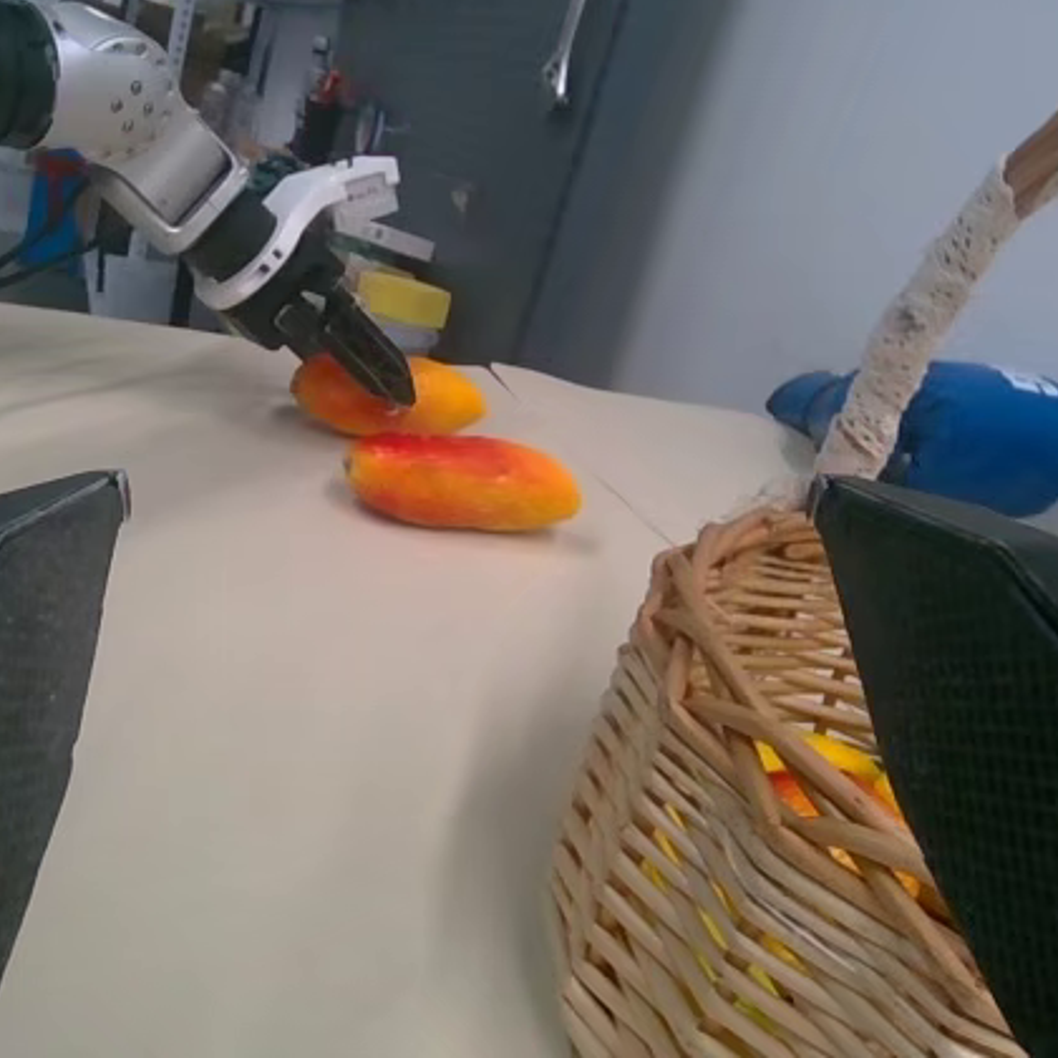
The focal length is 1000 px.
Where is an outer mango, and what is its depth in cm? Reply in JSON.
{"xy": [492, 484], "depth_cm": 45.2}
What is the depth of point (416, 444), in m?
0.449
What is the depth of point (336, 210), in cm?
50.0
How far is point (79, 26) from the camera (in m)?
0.410
